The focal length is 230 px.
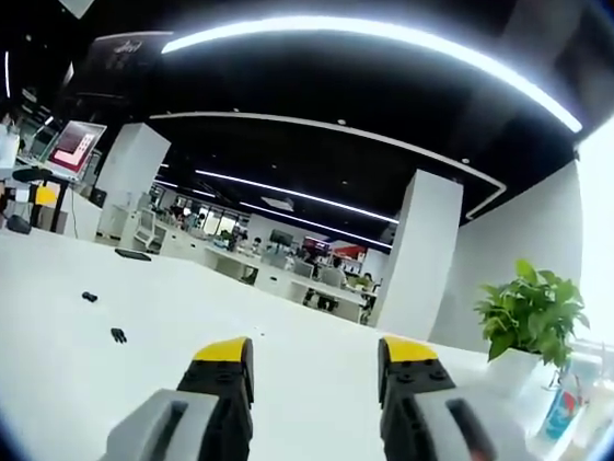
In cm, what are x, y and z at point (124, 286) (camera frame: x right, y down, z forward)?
(-41.2, 11.9, 38.9)

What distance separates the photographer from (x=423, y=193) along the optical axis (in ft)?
7.558

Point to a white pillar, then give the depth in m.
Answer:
(416, 254), 2.198 m

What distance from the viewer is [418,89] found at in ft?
4.819

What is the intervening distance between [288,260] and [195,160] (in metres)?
2.857

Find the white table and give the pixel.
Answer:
[55, 342]

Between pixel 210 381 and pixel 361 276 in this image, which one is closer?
pixel 210 381

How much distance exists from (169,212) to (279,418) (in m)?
4.438

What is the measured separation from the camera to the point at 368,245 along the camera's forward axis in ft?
13.012

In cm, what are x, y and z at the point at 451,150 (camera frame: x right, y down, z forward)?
(144.6, -82.9, 191.3)

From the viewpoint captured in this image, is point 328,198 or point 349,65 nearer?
point 349,65

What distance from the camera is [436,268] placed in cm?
210.5

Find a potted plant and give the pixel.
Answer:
(531,309)

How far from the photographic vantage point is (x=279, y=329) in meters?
0.571

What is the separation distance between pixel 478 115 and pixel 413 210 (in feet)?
4.084

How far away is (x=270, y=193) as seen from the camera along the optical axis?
4099 millimetres

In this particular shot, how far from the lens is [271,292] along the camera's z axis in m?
2.219

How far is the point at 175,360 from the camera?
244 mm

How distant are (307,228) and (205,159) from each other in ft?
7.961
